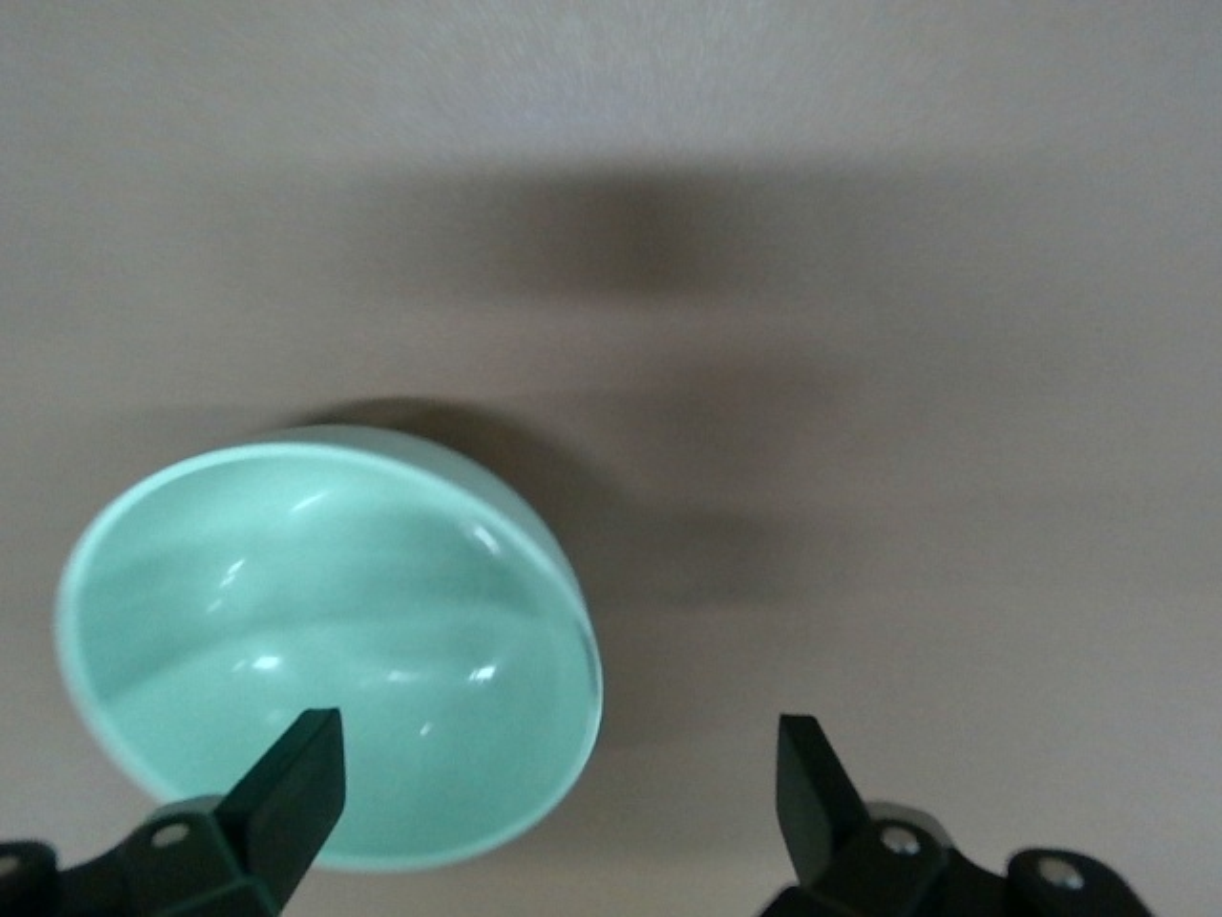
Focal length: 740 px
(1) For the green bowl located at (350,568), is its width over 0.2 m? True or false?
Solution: false
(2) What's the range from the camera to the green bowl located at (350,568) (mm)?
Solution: 224 mm
